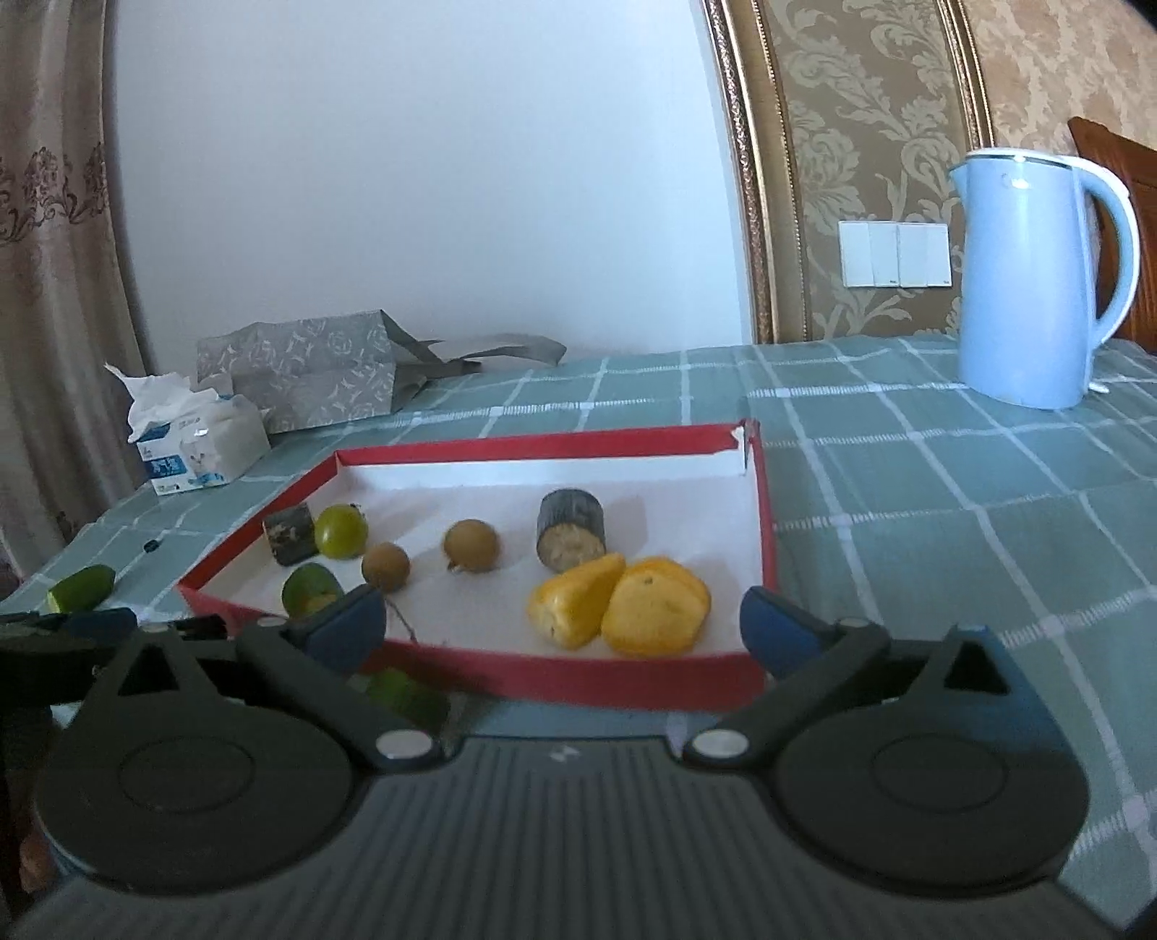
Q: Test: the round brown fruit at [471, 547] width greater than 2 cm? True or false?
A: true
